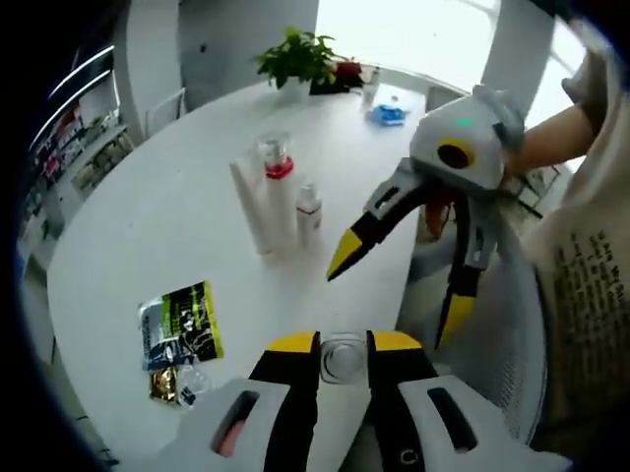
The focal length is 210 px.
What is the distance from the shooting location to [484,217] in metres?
0.14

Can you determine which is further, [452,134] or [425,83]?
[425,83]

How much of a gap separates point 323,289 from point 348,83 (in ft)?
4.32

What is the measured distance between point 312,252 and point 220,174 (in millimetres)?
313

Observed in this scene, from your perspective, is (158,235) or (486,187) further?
(158,235)

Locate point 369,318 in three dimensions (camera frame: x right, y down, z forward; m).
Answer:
(0.046, 0.103, 0.269)

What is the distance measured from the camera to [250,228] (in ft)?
0.77

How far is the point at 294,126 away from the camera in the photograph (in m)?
0.60

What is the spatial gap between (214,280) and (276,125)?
550mm

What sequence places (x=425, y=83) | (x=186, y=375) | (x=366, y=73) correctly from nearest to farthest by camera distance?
(x=186, y=375), (x=366, y=73), (x=425, y=83)

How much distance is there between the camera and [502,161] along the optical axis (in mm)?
101

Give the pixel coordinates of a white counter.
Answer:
(148, 226)

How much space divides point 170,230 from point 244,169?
28.9 centimetres

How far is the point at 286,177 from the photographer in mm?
245

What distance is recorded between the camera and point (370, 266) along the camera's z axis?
1.038 feet

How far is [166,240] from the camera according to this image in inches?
11.92

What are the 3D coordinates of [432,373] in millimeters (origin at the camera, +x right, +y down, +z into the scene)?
(36, 49, 61)

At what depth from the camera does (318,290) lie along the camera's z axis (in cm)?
28.7
